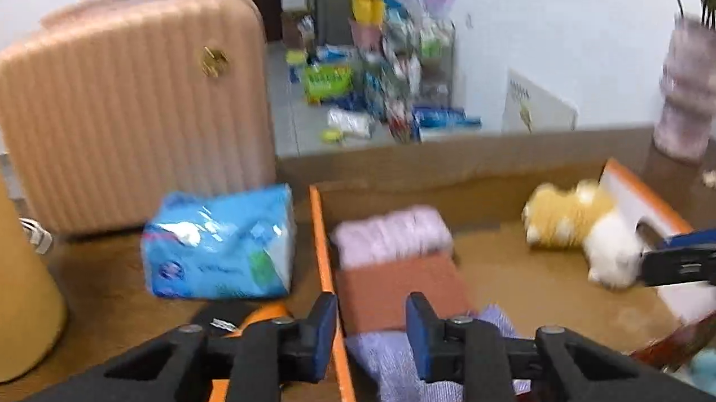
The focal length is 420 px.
What distance separates the blue tissue pack near (x=219, y=242) from the lilac cloth near (x=398, y=365)? Roughly is fine. Reply in plain English.
Answer: ~18 cm
Can you measure the pink suitcase near (x=136, y=104) to the pink rolled towel near (x=390, y=234)? Roughly is fine. Reply in plain English.
Answer: Approximately 26 cm.
Tell me the actual length of the pink rolled towel. Roughly is fine. Reply in plain English.
Answer: 10 cm or so.
